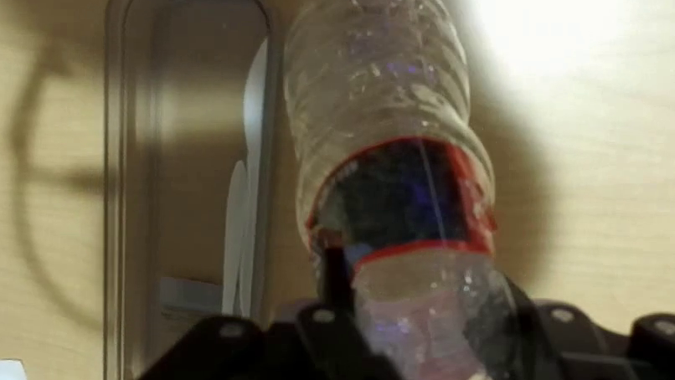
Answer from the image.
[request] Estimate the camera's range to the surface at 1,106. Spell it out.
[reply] thirty-six centimetres
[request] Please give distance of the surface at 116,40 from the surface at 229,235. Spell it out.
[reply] thirteen centimetres
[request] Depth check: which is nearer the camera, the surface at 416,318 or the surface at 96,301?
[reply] the surface at 416,318
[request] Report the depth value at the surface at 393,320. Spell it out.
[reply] fifteen centimetres
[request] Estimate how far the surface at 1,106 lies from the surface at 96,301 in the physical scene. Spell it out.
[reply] thirteen centimetres
